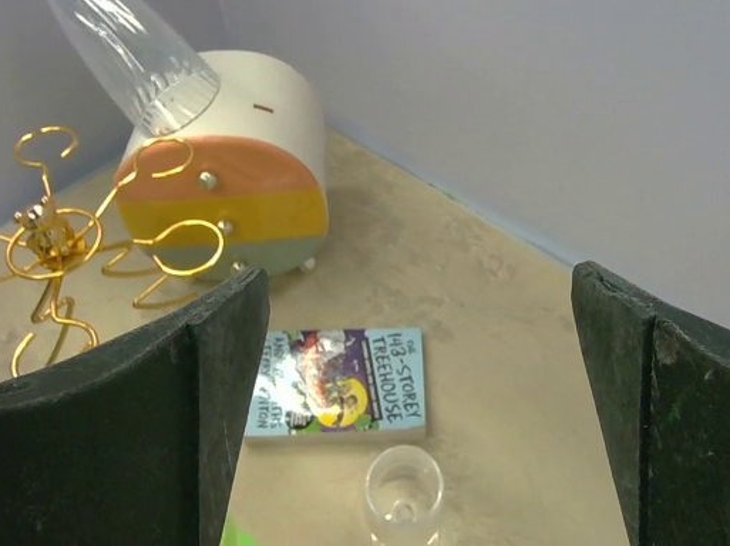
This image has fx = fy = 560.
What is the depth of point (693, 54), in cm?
53.0
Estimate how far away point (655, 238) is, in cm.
68.1
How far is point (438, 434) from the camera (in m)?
0.624
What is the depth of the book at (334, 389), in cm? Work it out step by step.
True size ≈ 12.8 cm
Opposite edges: (334, 330), (335, 437)
Size in the image = √((335 − 334)² + (437 − 330)²) = 107 px
Depth = focal length × true size ÷ size in the image = 560 × 12.8 ÷ 107 = 67.0 cm
